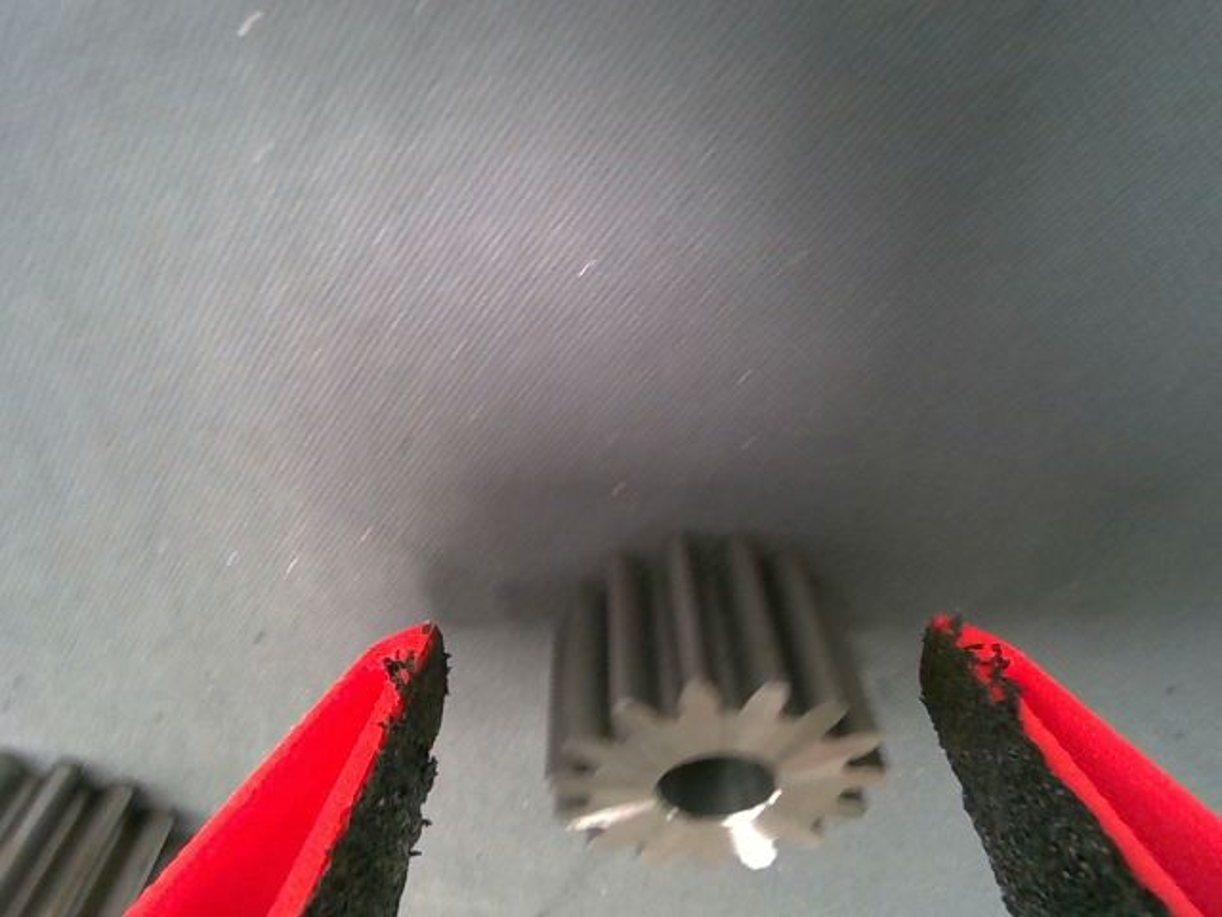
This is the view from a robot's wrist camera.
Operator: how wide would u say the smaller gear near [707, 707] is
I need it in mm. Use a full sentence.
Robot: To grasp the smaller gear near [707, 707], the gripper must open about 39 mm.
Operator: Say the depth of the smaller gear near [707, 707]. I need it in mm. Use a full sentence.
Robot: Looking through the camera, the smaller gear near [707, 707] is about 81 mm away.
